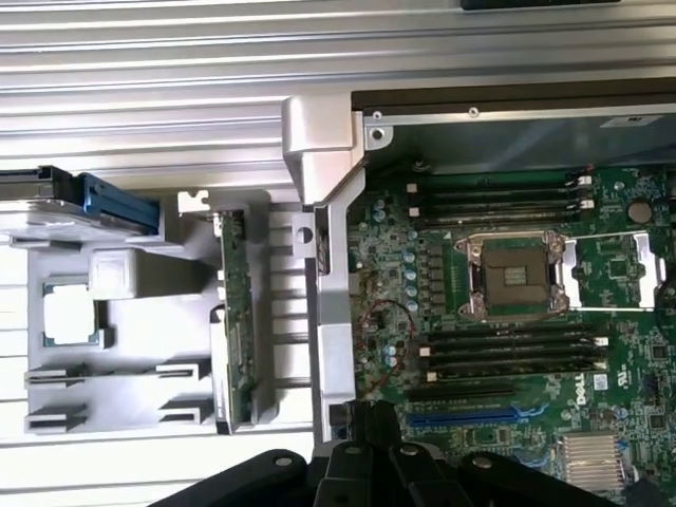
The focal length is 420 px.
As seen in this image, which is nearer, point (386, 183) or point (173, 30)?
point (386, 183)

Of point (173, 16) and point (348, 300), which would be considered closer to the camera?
point (348, 300)

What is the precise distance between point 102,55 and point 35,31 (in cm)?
6.9

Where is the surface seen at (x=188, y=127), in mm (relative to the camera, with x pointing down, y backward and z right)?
(-122, -385, -138)

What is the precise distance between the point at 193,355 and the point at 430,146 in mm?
265

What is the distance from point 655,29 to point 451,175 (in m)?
0.25

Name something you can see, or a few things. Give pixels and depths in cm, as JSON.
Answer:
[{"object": "gpu", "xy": [237, 316], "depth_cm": 31.1}]

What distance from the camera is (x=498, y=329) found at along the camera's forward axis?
353 mm

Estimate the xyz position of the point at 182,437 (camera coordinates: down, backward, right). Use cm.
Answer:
(16.0, -36.7, -13.8)

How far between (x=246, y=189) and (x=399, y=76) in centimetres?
17.8

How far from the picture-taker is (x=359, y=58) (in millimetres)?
390

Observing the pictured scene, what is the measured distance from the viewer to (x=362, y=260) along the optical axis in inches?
14.12

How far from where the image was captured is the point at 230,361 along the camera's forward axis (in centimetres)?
29.4

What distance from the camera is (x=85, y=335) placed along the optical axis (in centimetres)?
35.4

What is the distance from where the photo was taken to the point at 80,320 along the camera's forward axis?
35.4 centimetres

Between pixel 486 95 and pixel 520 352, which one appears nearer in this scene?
pixel 486 95

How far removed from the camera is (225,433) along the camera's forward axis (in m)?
0.30

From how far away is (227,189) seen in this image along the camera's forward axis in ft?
1.25
